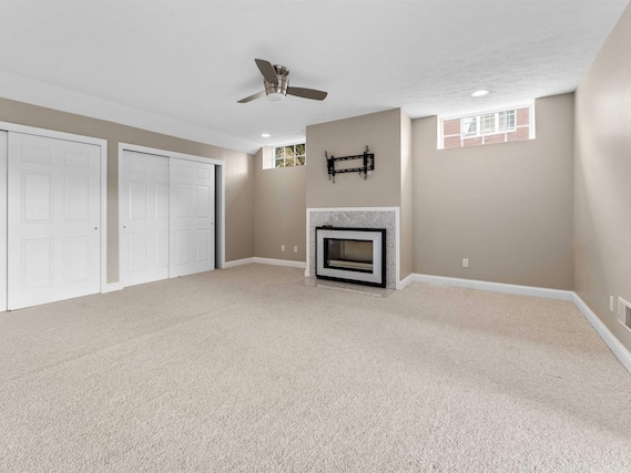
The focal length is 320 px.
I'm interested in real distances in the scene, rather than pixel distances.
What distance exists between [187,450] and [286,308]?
7.16 ft

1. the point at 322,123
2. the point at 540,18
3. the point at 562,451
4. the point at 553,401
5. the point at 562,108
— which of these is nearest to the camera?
the point at 562,451

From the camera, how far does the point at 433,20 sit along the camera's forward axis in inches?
94.5

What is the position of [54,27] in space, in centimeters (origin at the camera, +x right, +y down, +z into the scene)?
(-200, -161, 234)

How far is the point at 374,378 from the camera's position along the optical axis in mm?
2047

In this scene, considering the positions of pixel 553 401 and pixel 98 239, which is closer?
pixel 553 401

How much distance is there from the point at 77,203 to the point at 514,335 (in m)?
5.05

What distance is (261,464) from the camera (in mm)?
1310

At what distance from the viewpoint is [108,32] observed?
95.5 inches

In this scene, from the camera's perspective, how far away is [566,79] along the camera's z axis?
3467 millimetres

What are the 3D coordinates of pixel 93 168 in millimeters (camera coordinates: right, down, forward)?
(-2927, -892, 4036)

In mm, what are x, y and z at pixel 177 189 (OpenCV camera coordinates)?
(-2334, -789, 5241)

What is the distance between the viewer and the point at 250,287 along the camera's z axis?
453 cm

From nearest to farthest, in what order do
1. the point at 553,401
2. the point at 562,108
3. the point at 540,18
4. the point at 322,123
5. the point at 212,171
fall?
1. the point at 553,401
2. the point at 540,18
3. the point at 562,108
4. the point at 322,123
5. the point at 212,171

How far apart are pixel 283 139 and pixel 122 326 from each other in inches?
169

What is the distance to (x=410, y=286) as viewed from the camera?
4.64m

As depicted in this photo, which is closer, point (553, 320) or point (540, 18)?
point (540, 18)

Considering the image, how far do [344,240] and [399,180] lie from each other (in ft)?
3.96

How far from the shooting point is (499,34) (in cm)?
261

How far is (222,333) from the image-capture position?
2.75 m

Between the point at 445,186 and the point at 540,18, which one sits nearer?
the point at 540,18

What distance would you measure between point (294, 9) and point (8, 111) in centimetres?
335

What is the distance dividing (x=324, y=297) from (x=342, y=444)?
2608 mm
